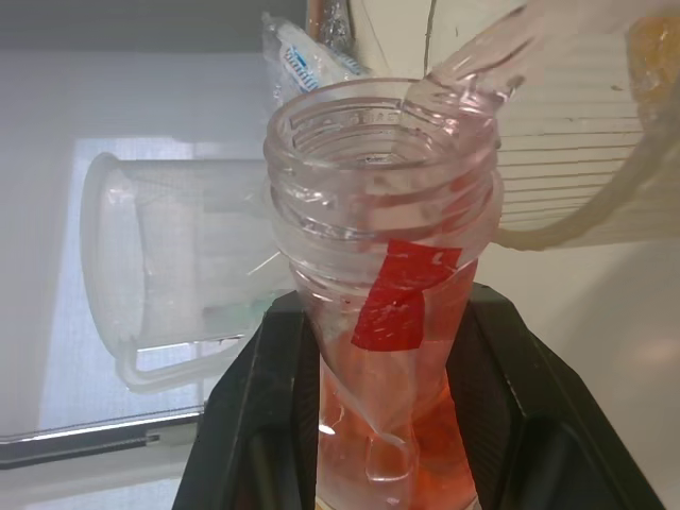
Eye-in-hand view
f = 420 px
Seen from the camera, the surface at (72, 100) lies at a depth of 84.6 centimetres.
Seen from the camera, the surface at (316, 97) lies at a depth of 7.5 centimetres.
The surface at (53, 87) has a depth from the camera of 83.5 centimetres.
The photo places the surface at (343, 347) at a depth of 7.0 centimetres.
